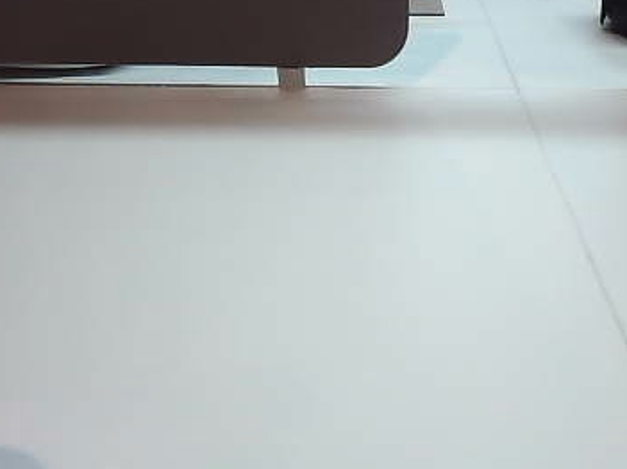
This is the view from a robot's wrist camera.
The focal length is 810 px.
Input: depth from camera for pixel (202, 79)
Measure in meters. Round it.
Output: About 0.75 m from the camera.
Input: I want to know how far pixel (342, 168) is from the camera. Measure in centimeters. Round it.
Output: 57 cm or so.
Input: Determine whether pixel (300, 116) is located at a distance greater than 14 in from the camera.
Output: Yep
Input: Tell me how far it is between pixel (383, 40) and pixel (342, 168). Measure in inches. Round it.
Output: Looks like 7 in.
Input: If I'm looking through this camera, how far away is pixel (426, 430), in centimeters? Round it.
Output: I'd estimate 33 cm.
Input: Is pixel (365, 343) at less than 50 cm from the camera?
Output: Yep
